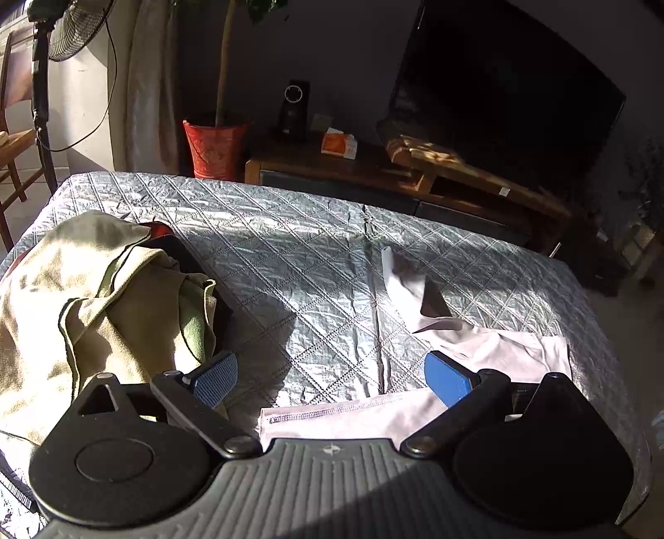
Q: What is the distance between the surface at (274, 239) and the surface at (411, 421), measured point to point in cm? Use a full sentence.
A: The distance of the surface at (274, 239) from the surface at (411, 421) is about 32.5 centimetres.
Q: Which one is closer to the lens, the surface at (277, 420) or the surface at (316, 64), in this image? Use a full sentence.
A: Between the surface at (277, 420) and the surface at (316, 64), the lens is nearest to the surface at (277, 420).
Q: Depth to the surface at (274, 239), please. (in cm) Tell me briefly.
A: The camera depth at the surface at (274, 239) is 47.1 centimetres.
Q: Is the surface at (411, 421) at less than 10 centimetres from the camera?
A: no
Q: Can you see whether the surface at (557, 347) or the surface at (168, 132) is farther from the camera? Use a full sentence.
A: Between the surface at (557, 347) and the surface at (168, 132), the greater distance from the camera belongs to the surface at (168, 132).
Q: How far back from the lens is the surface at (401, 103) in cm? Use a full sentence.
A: The surface at (401, 103) appears at a camera distance of 91.5 centimetres.
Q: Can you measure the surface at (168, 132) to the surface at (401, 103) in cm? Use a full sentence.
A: The real-world distance between the surface at (168, 132) and the surface at (401, 103) is approximately 83.2 centimetres.
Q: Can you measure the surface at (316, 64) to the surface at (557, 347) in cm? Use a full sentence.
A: From the surface at (316, 64) to the surface at (557, 347) it is 108.2 centimetres.
